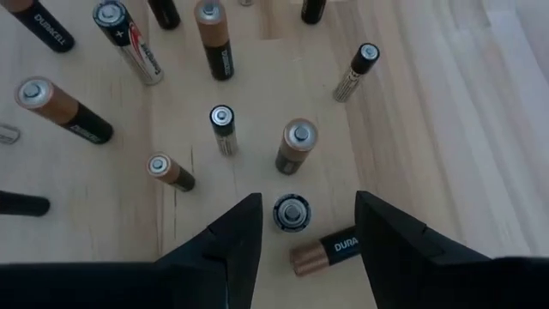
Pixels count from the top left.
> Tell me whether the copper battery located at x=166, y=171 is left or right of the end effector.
left
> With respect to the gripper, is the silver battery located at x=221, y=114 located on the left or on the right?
left
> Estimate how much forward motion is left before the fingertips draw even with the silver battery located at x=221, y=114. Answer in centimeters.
1.7 cm
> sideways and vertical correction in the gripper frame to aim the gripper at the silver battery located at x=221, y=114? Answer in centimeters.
left: 3.3 cm and up: 3.2 cm
